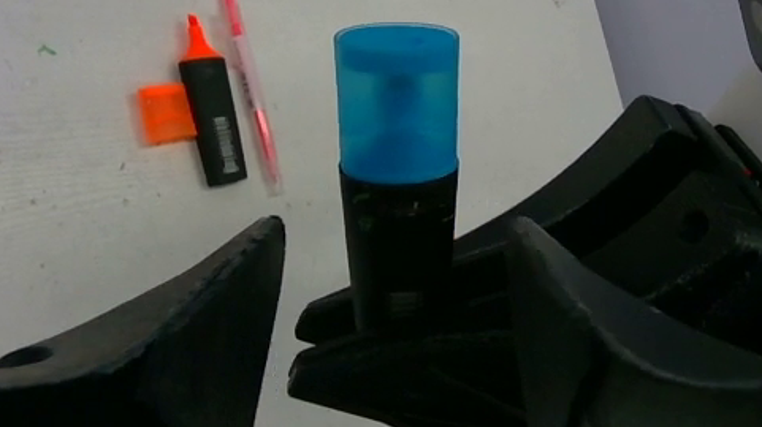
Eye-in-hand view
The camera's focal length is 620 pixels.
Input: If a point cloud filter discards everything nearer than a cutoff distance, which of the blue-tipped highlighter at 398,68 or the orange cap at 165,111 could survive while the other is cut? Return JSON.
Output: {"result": "the orange cap"}
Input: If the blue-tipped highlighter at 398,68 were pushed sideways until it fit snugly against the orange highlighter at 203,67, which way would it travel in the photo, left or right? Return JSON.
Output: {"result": "left"}
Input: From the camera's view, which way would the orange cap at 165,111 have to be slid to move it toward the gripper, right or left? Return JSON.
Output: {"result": "right"}
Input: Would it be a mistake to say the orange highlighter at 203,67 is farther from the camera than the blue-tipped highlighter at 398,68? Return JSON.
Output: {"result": "no"}
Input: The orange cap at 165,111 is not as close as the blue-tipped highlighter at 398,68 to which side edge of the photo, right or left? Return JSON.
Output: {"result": "right"}
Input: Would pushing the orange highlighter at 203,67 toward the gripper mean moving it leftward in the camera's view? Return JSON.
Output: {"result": "no"}
